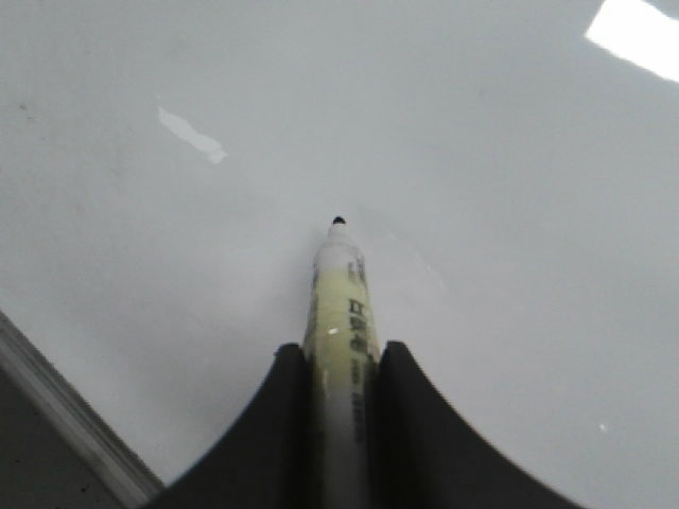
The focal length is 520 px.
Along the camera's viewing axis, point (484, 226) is 19.2cm out.
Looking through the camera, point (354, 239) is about 20.7cm away.
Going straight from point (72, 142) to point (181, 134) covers 5.9cm.
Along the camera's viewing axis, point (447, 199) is 19.6cm out.
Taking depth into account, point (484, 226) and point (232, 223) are 10.4cm apart.
